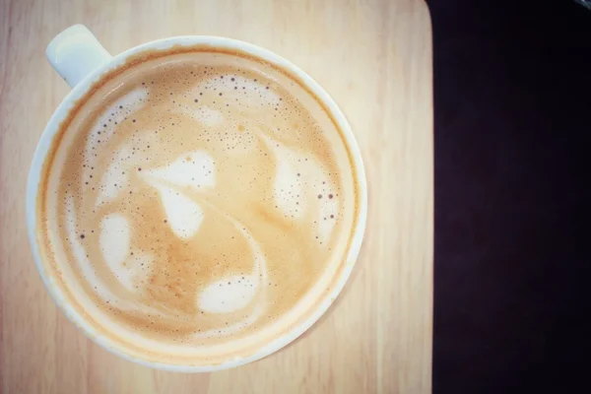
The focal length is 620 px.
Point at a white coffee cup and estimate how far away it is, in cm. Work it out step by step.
Position in the image: (80, 78)
Endpoints: (47, 54), (325, 311)
Size in pixels = √((325 − 47)² + (311 − 54)²) = 379 px
Real size ≈ 11.4 cm
Distance from the camera = focal length × real size ÷ size in pixels = 620 × 11.4 ÷ 379 = 18.6 cm
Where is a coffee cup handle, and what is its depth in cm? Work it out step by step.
Position in the image: (76, 53)
Endpoints: (47, 58), (105, 49)
Size in pixels = √((105 − 47)² + (58 − 49)²) = 59 px
Real size ≈ 1.7 cm
Distance from the camera = focal length × real size ÷ size in pixels = 620 × 1.7 ÷ 59 = 17.9 cm
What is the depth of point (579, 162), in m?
0.23
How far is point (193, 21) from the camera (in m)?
0.20
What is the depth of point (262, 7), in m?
0.20
